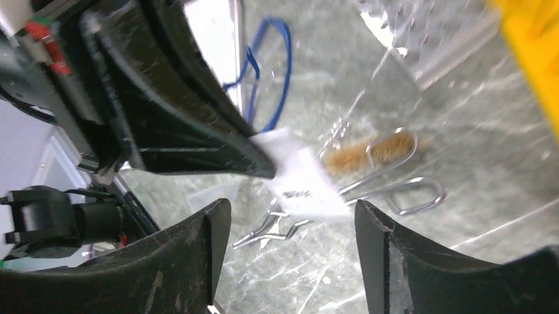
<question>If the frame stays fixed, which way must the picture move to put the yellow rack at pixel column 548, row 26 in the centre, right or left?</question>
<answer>Left</answer>
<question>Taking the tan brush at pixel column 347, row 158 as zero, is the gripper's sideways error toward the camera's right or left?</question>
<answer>Left</answer>
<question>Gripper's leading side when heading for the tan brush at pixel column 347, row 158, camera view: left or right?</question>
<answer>Right</answer>
